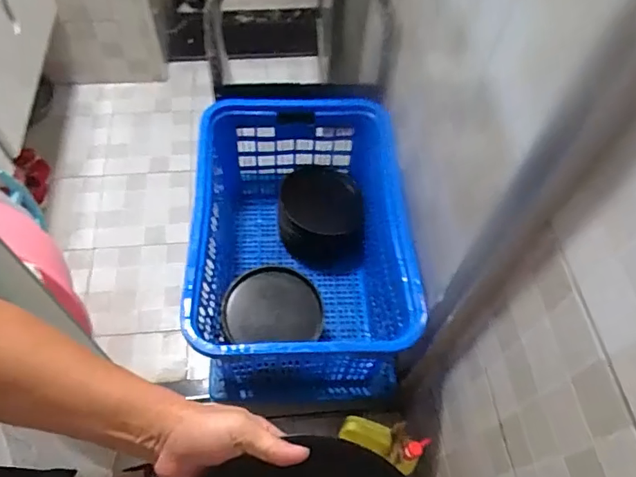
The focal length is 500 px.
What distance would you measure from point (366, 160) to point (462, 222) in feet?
1.021

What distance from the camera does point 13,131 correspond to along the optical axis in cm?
163.3

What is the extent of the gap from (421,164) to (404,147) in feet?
0.216

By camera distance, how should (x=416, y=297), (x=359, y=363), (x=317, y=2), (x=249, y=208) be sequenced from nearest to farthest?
(x=416, y=297) → (x=359, y=363) → (x=249, y=208) → (x=317, y=2)

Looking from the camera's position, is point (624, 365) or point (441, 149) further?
point (441, 149)

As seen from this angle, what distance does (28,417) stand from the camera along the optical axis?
15.95 inches

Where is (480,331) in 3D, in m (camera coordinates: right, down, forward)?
(0.264, 0.152, 0.815)

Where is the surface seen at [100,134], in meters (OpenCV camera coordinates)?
(-0.759, -0.361, 1.707)

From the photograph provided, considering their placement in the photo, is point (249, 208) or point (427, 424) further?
point (249, 208)

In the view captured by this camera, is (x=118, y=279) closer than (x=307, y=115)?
No

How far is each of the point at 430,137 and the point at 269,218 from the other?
1.580 ft

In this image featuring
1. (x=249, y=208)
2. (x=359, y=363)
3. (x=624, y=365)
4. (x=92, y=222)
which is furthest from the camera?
(x=92, y=222)

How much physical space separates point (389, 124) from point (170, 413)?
3.262 ft

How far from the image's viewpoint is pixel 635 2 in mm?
424

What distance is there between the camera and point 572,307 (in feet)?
1.898

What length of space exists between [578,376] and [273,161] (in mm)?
951

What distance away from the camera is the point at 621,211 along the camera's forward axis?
19.62 inches

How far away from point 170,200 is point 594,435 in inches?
51.95

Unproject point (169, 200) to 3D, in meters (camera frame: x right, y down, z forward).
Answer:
(-0.475, -0.121, 1.559)

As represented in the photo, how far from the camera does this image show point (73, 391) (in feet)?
1.339

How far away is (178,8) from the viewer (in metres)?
1.796

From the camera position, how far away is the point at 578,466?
0.569m

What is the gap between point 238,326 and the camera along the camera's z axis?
111.9 centimetres
